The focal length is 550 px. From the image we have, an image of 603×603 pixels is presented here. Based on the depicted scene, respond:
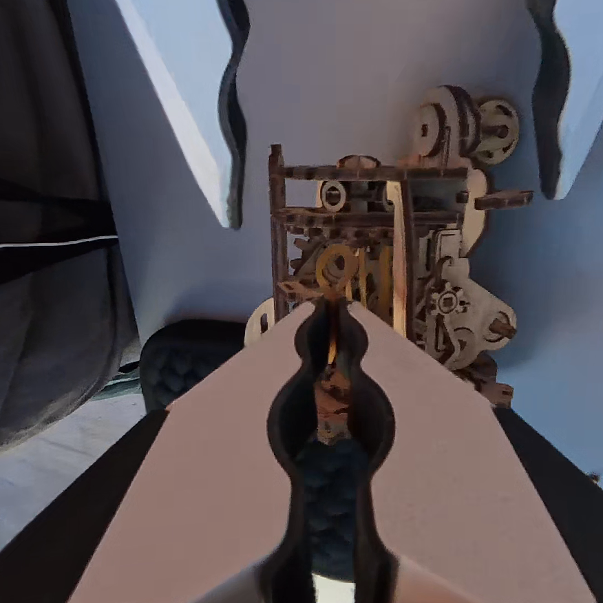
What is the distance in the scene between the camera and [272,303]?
0.178 meters

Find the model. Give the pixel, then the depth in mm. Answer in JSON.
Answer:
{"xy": [436, 261], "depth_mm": 157}

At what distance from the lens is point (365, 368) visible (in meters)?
0.104

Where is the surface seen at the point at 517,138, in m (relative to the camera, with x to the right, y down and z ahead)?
(0.069, -0.049, 0.176)

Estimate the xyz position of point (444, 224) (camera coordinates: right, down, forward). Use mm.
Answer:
(40, -20, 154)

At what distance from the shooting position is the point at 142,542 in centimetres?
7.1

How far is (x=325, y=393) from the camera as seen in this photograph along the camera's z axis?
153mm

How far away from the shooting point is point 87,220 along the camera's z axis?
1.127 feet

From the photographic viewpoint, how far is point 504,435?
0.281ft

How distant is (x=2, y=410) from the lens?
324 millimetres

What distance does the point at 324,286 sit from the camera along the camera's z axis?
152mm
